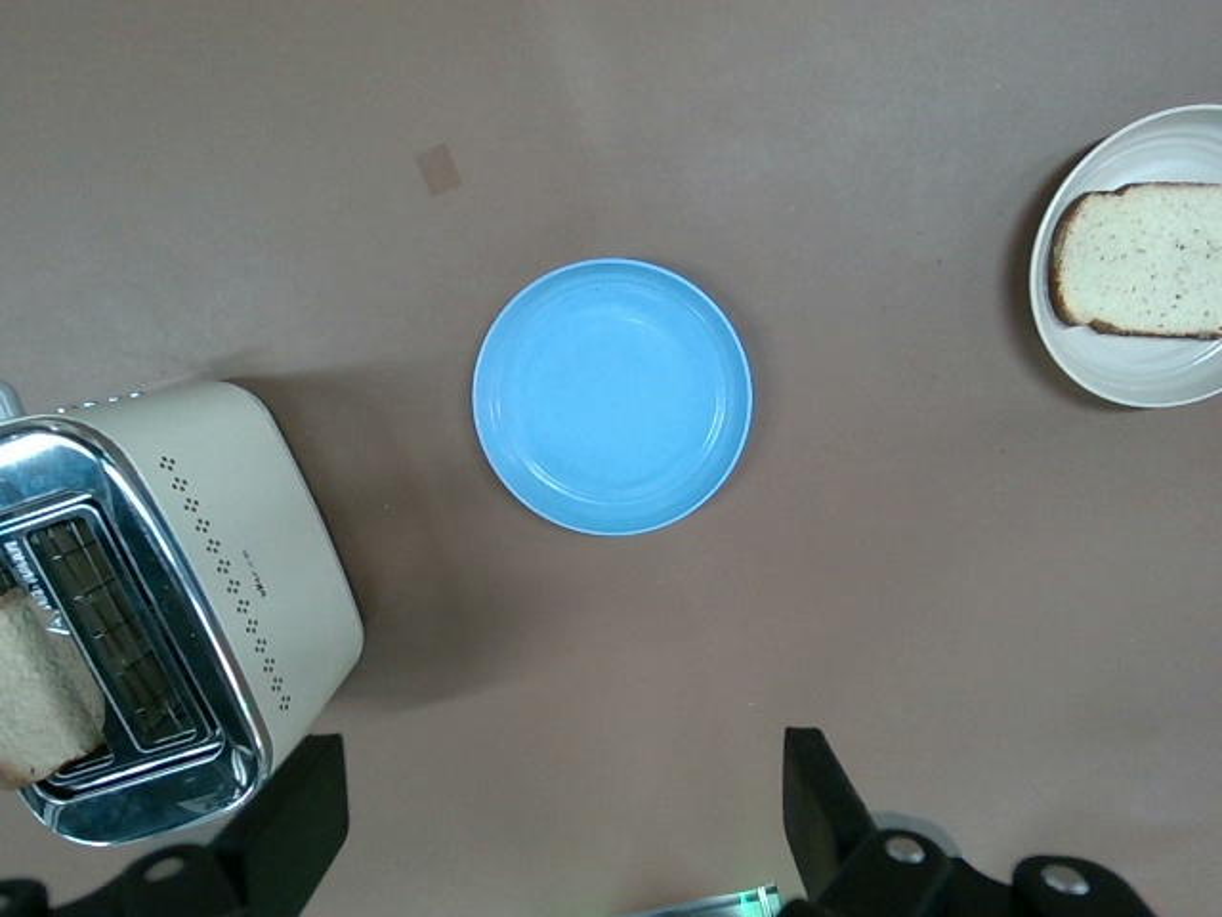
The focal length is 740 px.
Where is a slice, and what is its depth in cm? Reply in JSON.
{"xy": [1135, 268], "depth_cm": 50.8}
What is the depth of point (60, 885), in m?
0.655
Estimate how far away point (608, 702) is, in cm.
60.8
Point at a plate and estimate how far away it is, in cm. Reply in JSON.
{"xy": [613, 377], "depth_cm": 53.7}
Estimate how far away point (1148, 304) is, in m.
0.513
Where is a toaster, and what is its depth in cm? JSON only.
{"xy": [163, 533], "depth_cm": 39.2}
